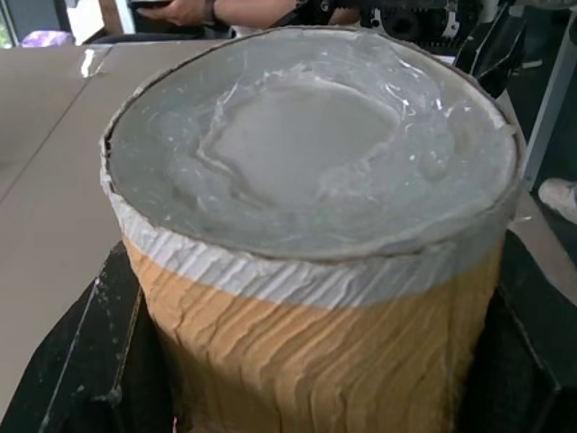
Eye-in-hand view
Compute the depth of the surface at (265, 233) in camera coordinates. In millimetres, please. 58
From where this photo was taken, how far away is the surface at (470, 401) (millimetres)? 74
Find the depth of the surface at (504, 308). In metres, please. 0.068
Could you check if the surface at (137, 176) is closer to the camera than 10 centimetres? yes
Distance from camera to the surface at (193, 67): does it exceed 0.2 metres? no
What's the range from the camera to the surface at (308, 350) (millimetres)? 59
